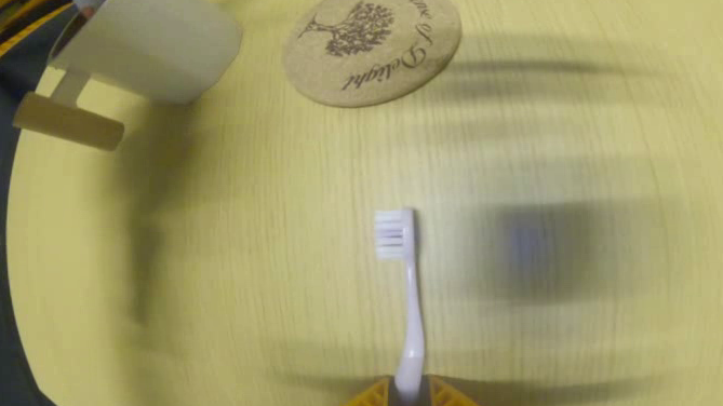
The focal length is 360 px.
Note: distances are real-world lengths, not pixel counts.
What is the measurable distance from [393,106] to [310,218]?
0.211 ft

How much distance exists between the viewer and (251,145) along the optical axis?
164mm

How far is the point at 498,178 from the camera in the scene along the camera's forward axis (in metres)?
0.123

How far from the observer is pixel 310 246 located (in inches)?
5.66

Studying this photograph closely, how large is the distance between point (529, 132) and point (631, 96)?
55 mm

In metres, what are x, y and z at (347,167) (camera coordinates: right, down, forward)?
(-0.006, -0.017, 0.144)

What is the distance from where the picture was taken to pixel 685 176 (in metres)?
0.096

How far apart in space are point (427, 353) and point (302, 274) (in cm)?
6.4

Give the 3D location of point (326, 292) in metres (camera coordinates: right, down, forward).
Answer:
(-0.015, 0.041, 0.138)

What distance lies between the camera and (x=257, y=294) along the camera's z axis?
0.490 feet

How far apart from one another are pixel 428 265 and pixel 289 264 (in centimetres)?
6.0

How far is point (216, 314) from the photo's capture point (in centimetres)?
15.6

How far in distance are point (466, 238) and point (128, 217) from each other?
0.208 m

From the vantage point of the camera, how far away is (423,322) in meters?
0.123

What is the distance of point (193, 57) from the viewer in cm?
15.6

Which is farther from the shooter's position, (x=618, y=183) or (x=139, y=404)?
(x=139, y=404)

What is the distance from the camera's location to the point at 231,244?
0.519ft

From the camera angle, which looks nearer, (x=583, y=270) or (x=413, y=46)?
(x=583, y=270)

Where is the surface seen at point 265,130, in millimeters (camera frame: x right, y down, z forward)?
(-47, -41, 162)

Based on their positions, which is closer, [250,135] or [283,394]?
[283,394]

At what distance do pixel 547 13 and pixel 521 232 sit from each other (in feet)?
0.405
